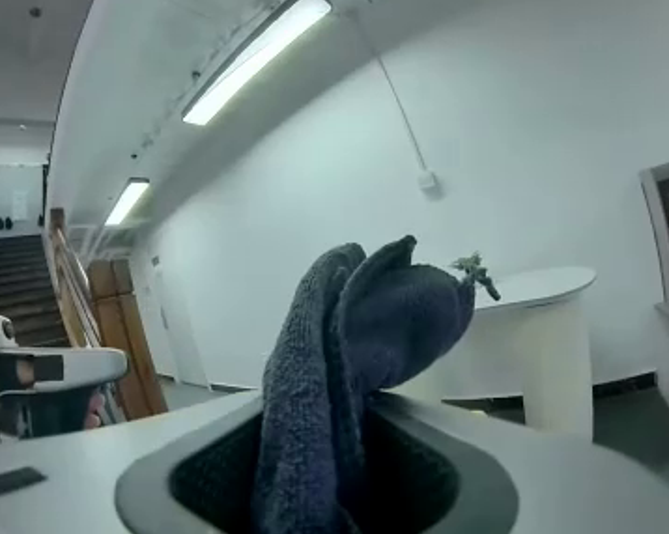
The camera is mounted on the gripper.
Distance of the dark blue cloth at (329, 413) from the lens? Tell me briefly. Answer: 8 cm or so.
I need to know if the point at (152, 75) is closer than 70 cm to the camera. Answer: Nope.
Depth estimate for the point at (126, 126), please. Tell me briefly. Answer: About 175 cm.
Can you tell how far the point at (557, 411) is from the camera? Tell me briefly. Answer: Roughly 86 cm.
how much farther is the point at (68, 305) compared to the point at (540, 234)
Tell me briefly. Answer: 80 cm.
What depth does the camera see the point at (200, 6) at? Tell me briefly. Answer: About 111 cm from the camera.
Could you estimate how far the point at (498, 241) is from the camera? Tell me briefly. Answer: 129 cm or so.
How far apart, point to point, are the dark blue cloth at (329, 413) and the point at (68, 305)? Tell me briefly. Answer: The distance is about 310 cm.
